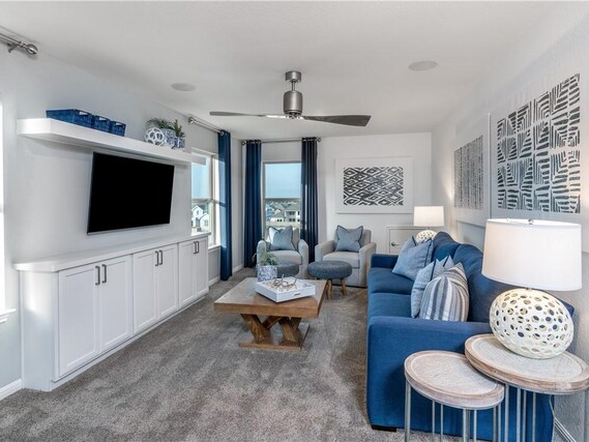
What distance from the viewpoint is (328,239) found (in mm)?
6366

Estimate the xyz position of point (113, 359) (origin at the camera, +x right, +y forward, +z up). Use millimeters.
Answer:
(-1471, 2830, -1126)

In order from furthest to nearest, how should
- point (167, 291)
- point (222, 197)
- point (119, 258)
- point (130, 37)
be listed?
1. point (222, 197)
2. point (167, 291)
3. point (119, 258)
4. point (130, 37)

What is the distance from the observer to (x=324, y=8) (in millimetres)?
2045

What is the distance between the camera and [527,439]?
68.9 inches

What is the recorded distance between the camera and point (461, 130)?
387 cm

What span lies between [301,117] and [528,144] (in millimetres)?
1696

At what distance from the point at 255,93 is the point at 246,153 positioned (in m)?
2.77

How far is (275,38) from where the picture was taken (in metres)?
2.41

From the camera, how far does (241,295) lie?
3.10m

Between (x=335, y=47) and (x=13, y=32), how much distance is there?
2.18 meters

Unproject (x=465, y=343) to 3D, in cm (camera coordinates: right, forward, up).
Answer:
(83, 172, -60)

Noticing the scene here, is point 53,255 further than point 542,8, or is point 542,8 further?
point 53,255

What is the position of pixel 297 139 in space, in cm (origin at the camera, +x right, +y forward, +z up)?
(5, 622, 145)

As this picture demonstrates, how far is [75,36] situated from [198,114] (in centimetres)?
210

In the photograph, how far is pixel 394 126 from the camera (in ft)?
17.6

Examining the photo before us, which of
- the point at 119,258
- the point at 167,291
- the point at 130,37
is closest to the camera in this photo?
the point at 130,37

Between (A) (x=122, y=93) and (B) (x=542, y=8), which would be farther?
(A) (x=122, y=93)

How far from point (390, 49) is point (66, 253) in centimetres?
299

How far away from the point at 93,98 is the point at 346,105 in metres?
2.57

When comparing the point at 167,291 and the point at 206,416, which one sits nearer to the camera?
the point at 206,416

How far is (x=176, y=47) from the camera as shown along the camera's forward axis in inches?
101

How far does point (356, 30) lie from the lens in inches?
90.8
